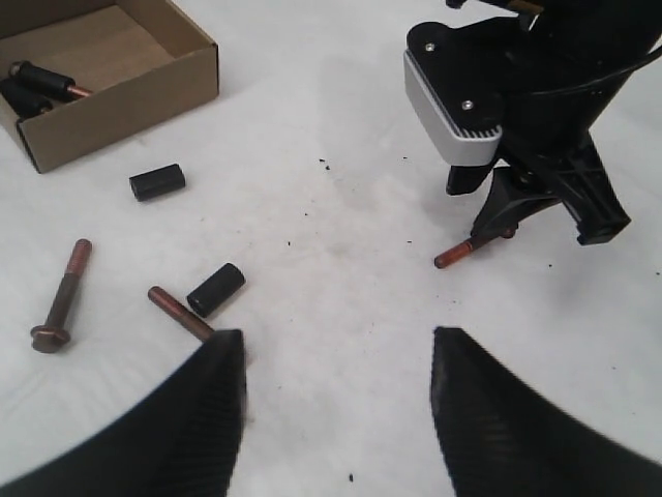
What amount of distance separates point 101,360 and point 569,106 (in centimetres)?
28.2

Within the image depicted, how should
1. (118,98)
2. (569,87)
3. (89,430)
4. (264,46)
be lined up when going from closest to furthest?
(569,87) < (89,430) < (118,98) < (264,46)

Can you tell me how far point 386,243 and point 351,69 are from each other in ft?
0.64

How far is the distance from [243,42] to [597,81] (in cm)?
32.8

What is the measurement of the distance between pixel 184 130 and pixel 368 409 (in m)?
0.25

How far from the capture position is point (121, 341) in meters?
0.30

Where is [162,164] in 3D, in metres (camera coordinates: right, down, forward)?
(-0.124, -0.046, 0.377)

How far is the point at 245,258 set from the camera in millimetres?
342

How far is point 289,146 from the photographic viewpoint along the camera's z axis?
1.340 feet

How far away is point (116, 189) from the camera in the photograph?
1.174ft

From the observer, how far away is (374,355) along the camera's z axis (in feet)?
1.04

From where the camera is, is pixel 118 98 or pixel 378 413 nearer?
pixel 378 413

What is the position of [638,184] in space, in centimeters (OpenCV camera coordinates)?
(26.6, -3.6, 44.6)

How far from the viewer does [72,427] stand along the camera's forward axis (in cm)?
26.8

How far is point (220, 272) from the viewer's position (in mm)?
316

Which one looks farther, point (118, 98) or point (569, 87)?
point (118, 98)

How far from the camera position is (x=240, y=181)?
1.246ft

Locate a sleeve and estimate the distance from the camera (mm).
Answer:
(216, 289), 310 mm

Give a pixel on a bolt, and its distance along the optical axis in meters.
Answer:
(180, 315), 0.303 meters
